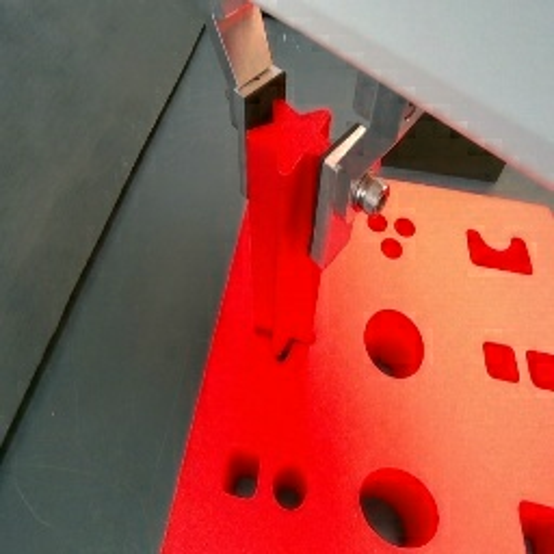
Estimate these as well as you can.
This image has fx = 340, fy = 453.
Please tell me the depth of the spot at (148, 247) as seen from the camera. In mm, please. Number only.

304

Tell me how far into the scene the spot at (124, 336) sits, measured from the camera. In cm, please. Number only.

26.3

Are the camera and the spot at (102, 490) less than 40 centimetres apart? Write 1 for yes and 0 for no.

1

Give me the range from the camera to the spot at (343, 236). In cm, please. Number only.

13.1

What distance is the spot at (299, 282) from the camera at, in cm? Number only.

15.4

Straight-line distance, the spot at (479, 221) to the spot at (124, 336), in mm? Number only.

277

